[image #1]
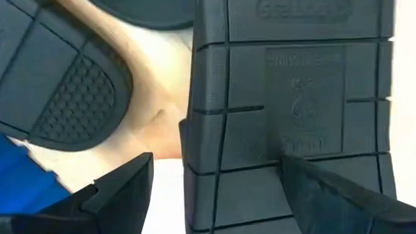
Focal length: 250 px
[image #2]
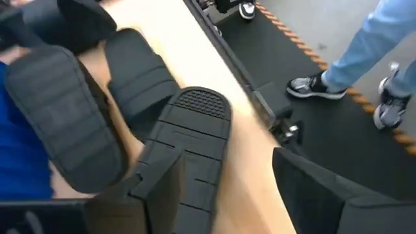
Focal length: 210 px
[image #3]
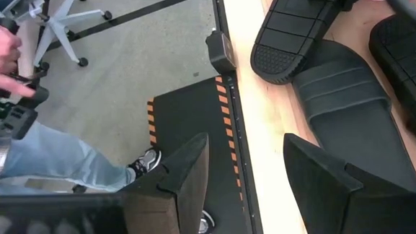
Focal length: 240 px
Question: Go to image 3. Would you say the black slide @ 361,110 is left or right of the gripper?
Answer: right

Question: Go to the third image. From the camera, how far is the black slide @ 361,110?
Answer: 9.8 inches

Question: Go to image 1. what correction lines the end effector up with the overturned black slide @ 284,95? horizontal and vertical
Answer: 1.1 inches right, 1.1 inches up

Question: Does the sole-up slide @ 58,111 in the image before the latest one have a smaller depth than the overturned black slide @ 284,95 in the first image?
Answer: no

